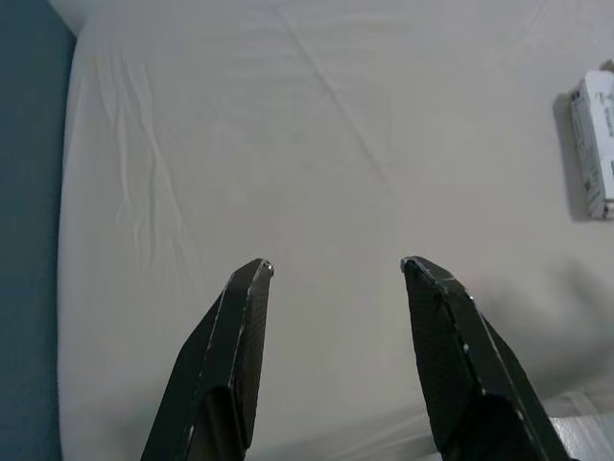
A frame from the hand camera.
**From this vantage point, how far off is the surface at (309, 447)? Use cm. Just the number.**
31.2

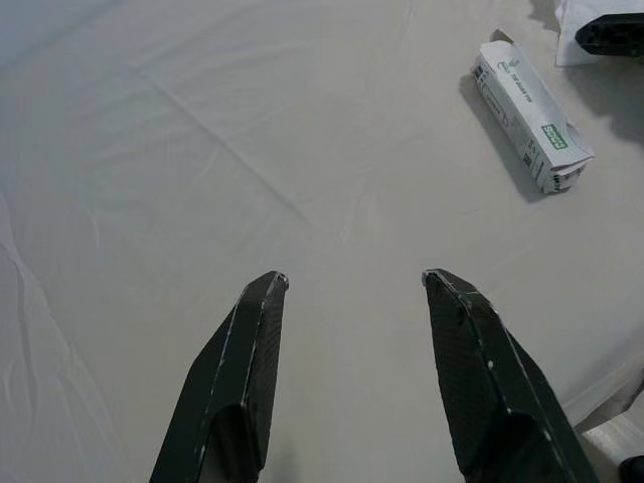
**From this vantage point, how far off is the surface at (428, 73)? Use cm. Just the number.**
39.1

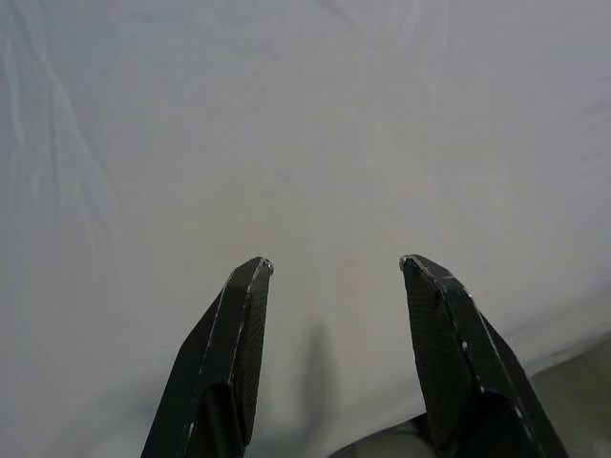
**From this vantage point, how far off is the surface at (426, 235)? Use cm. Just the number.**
20.2

